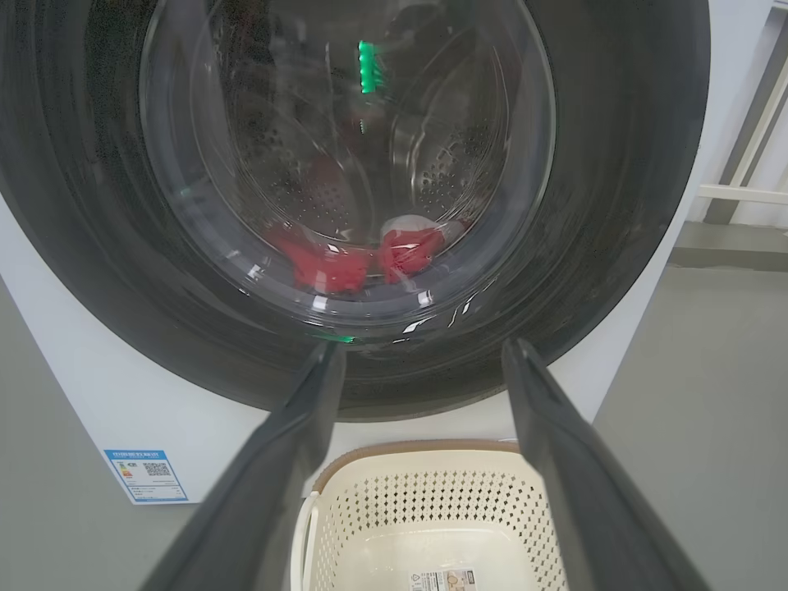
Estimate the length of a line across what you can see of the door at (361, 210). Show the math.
Physical size ≈ 49.5 cm
Endpoints: (12, 210), (675, 210)
Size in pixels = 675 − 12 = 663 px
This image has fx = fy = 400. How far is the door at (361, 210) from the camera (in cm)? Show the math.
Depth = focal length × physical size / size in pixels = 400 × 49.5 / 663 = 29.9 cm
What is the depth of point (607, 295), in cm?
35.1
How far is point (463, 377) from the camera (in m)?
0.391
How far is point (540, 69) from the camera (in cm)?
29.5
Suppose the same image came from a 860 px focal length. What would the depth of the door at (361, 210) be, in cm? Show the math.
Depth = focal length × physical size / size in pixels = 860 × 49.5 / 663 = 64.2 cm
